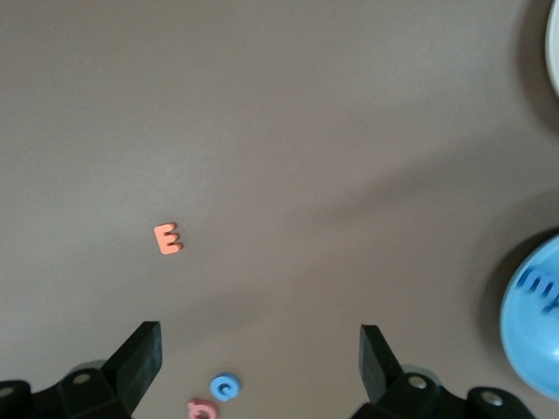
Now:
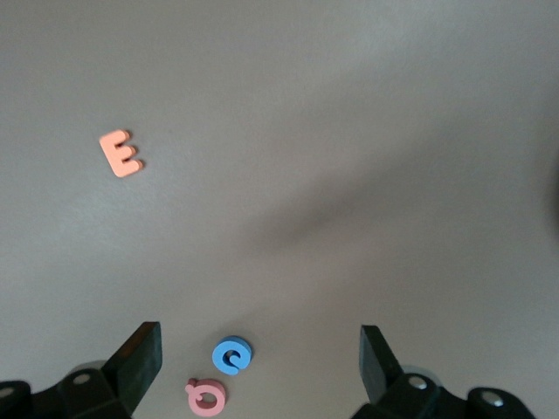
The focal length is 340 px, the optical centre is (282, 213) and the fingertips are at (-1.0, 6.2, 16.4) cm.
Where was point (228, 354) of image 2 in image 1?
[221, 386]
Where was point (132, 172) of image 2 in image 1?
[174, 251]
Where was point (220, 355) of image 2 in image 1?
[215, 386]
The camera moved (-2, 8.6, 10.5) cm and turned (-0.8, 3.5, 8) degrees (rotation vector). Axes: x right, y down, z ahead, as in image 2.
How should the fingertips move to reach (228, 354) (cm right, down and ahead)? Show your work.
Match in image 1: (221, 386)
Lens distortion: small
With the camera's turn undone = (221, 386) rotated by (0.8, -3.5, -8) degrees = (224, 390)
Parallax in y = 390 − 354 = 36 px
Pixels from centre = 390 − 213 = 177 px
Depth = (focal length × move down − pixels from centre × move ahead) ÷ parallax = (340 × 8.6 − 177 × 10.5) ÷ 36 = (2924 − 1858.5) ÷ 36 = 1065.5 ÷ 36 = 29.6 cm
Right of the camera = (x − centre x) × depth ÷ focal length = (228 − 282) × 29.6 ÷ 340 = -4.7 cm
Down from the camera = (y − centre y) × depth ÷ focal length = (354 − 213) × 29.6 ÷ 340 = 12.3 cm
From the fingertips = (right, down, depth) − fingertips = (-4.7, 12.3, 29.6) − (-1.0, 6.2, 16.4) = (-3.7, 6.1, 13.2) cm
Between the fingers? no
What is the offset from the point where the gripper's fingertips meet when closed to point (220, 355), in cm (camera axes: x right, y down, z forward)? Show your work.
Match in image 1: (215, 386)
Lens distortion: small
With the camera's turn undone = (215, 386) rotated by (0.8, -3.5, -8) degrees = (218, 391)
Parallax in y = 391 − 355 = 36 px
Pixels from centre = 391 − 213 = 178 px
Depth = (focal length × move down − pixels from centre × move ahead) ÷ parallax = (340 × 8.6 − 178 × 10.5) ÷ 36 = (2924 − 1869) ÷ 36 = 1055 ÷ 36 = 29.3 cm
Right of the camera = (x − centre x) × depth ÷ focal length = (220 − 282) × 29.3 ÷ 340 = -5.3 cm
Down from the camera = (y − centre y) × depth ÷ focal length = (355 − 213) × 29.3 ÷ 340 = 12.2 cm
From the fingertips = (right, down, depth) − fingertips = (-5.3, 12.2, 29.3) − (-1.0, 6.2, 16.4) = (-4.3, 6.0, 12.9) cm
Between the fingers? no
